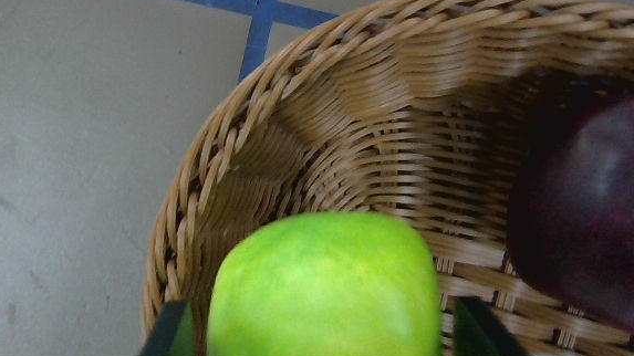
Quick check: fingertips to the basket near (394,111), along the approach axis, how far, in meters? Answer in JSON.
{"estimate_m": 0.081}
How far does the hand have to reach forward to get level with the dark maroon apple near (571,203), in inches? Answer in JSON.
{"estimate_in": 1.2}
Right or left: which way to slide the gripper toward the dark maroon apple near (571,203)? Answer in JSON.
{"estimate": "right"}
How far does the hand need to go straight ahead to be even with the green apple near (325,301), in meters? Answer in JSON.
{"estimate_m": 0.008}
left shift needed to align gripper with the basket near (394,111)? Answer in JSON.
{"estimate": false}
